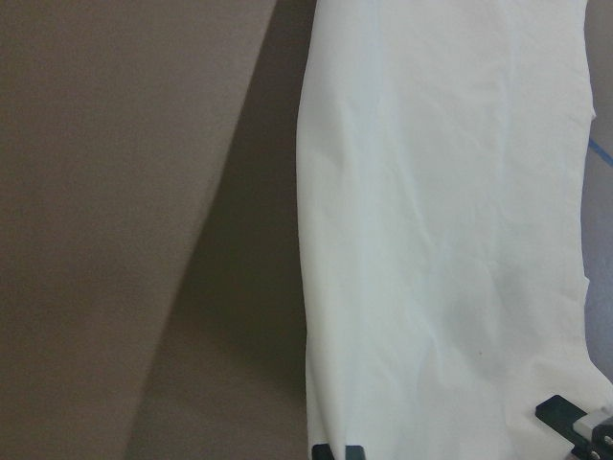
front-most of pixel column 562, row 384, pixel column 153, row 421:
pixel column 153, row 421
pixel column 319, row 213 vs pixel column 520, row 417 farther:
pixel column 520, row 417
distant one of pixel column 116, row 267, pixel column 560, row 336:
pixel column 560, row 336
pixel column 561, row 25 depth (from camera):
427 millimeters
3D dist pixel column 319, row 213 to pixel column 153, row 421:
109 millimeters
